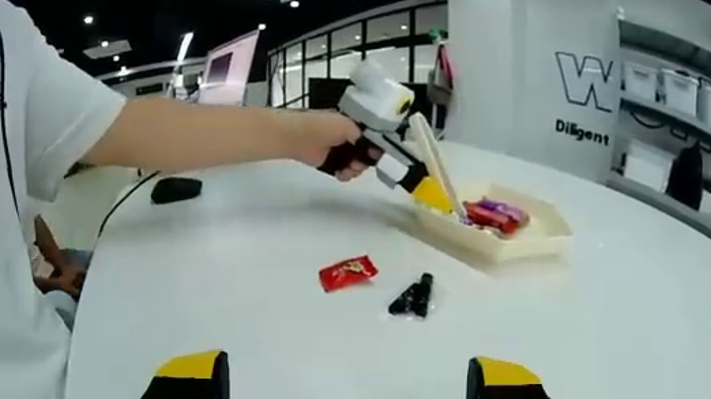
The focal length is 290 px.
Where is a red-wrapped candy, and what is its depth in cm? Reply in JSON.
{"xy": [354, 270], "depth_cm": 23.7}
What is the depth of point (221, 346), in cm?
16.8
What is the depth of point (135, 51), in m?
3.25
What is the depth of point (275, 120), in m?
0.31
